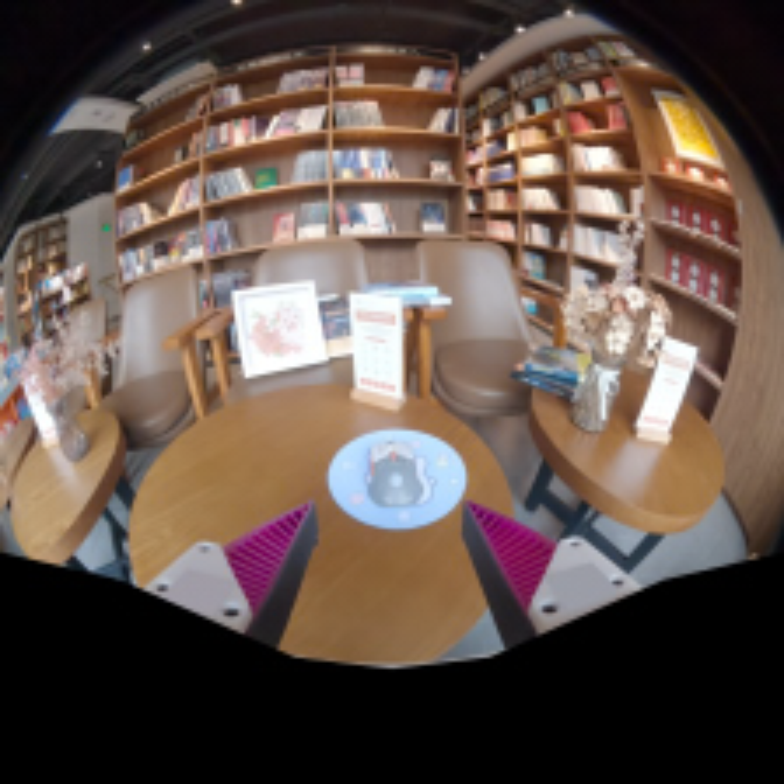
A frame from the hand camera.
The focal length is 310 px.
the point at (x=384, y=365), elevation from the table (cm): 8.1
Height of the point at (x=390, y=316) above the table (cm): 17.8
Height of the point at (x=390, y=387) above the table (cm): 3.9
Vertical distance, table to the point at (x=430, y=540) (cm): 0.0
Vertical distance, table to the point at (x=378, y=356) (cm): 9.8
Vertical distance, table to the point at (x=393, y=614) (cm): 0.0
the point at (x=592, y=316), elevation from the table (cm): 22.5
